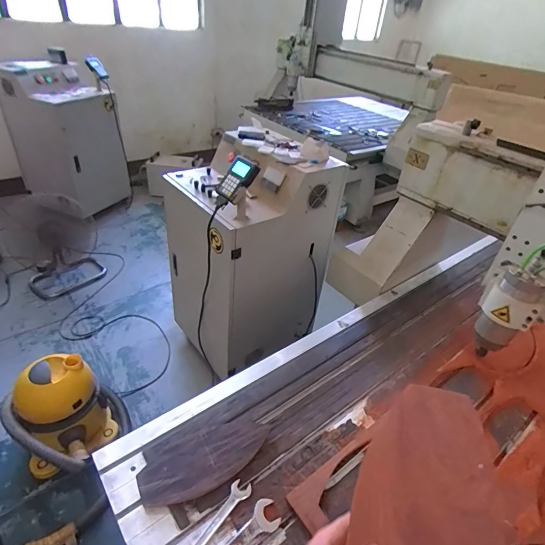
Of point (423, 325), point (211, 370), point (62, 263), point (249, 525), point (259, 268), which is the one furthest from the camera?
point (62, 263)

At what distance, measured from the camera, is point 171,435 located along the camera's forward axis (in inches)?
32.77

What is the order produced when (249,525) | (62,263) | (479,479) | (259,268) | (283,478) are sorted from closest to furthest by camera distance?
(479,479) → (249,525) → (283,478) → (259,268) → (62,263)

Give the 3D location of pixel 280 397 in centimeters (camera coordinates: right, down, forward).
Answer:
(2.2, 32.5, 93.6)

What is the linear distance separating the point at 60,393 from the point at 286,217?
1082 millimetres

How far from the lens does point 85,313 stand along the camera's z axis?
2197mm

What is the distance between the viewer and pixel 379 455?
1.223 ft

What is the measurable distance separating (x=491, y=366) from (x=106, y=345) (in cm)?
183.8

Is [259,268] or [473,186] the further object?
[259,268]

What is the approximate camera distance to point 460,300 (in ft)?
4.429

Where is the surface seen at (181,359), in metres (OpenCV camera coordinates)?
(-0.497, 0.477, 1.976)

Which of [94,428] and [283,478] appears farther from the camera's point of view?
[94,428]

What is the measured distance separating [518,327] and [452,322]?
0.293 meters

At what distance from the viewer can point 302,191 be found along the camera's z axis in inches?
53.15

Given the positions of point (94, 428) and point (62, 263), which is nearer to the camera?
point (94, 428)

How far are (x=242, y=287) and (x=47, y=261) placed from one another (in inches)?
62.03

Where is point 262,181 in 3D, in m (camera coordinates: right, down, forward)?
(-0.042, -0.370, 1.463)

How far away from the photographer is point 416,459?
0.360 m

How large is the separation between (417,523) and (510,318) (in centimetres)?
79.1

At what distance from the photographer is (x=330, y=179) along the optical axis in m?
1.418

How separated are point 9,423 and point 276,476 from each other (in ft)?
3.661

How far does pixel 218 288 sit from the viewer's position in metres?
1.538

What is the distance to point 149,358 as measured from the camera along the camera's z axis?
6.480ft
